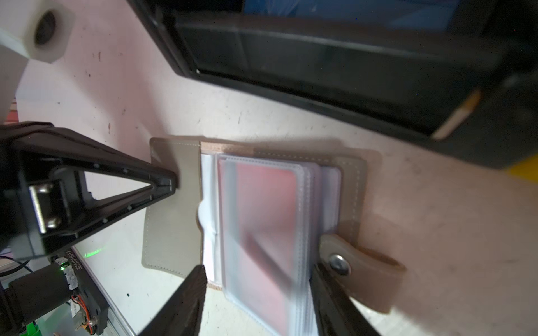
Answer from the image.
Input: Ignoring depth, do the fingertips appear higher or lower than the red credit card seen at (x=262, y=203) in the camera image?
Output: lower
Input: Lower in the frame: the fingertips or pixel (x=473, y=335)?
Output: pixel (x=473, y=335)
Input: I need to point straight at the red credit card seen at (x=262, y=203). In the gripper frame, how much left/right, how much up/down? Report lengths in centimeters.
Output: 0.1 cm to the right / 2.7 cm up
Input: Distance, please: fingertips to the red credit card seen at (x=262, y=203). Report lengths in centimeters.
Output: about 3.3 cm
